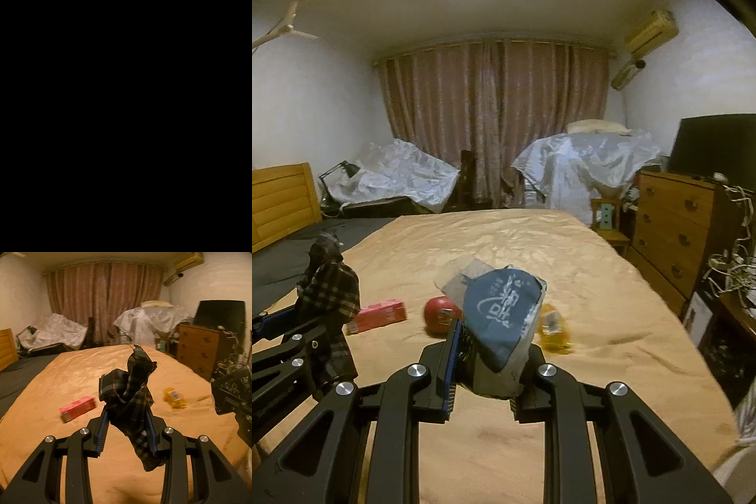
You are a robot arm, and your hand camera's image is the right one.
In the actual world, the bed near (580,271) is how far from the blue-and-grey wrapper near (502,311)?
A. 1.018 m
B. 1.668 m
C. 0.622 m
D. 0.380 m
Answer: C
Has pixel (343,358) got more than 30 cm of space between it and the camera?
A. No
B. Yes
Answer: A
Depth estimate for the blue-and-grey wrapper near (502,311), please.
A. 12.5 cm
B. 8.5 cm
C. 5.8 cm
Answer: B
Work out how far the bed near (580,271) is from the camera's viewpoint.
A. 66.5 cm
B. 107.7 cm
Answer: A
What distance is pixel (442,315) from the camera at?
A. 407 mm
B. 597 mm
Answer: A
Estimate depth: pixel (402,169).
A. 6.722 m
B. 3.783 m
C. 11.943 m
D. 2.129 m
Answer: D
